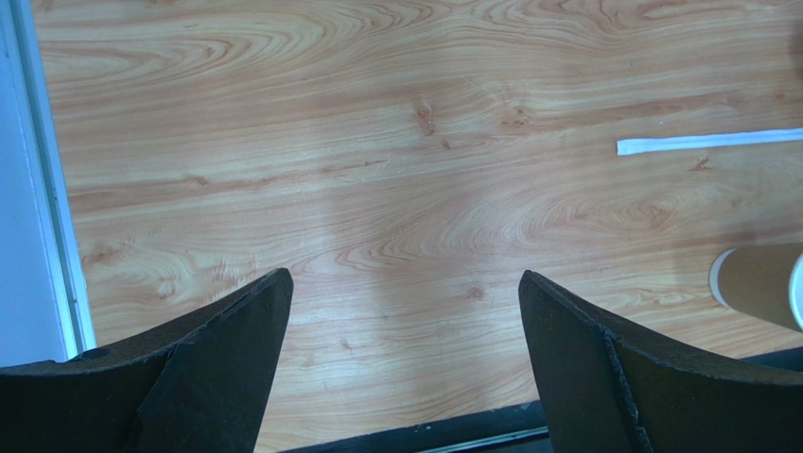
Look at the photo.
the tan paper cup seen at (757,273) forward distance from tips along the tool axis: 12.4 cm.
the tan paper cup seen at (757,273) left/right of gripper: Right.
